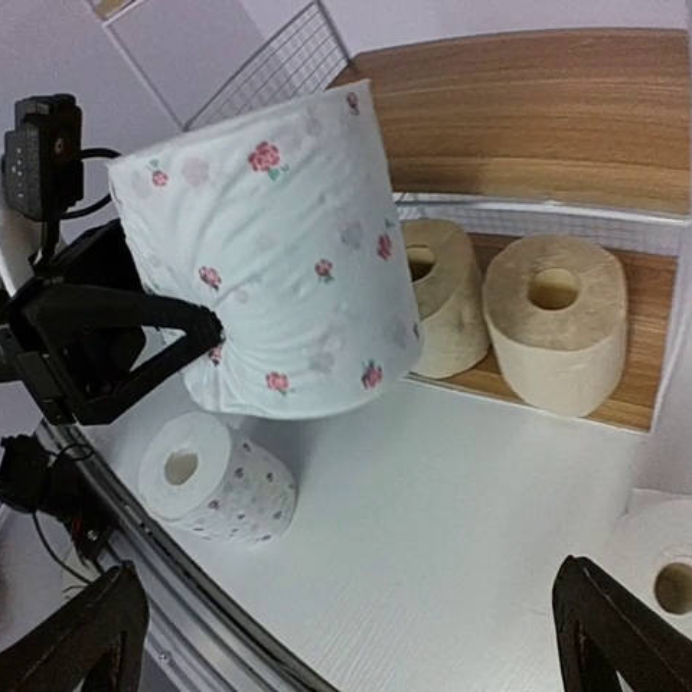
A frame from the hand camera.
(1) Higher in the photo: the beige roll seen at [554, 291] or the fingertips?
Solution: the beige roll seen at [554, 291]
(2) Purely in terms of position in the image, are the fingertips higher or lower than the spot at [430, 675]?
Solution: higher
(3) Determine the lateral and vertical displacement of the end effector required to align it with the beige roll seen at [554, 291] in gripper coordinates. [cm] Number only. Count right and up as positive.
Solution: (15.9, -3.2)
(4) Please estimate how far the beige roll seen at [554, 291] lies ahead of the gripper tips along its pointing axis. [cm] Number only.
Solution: 27.4
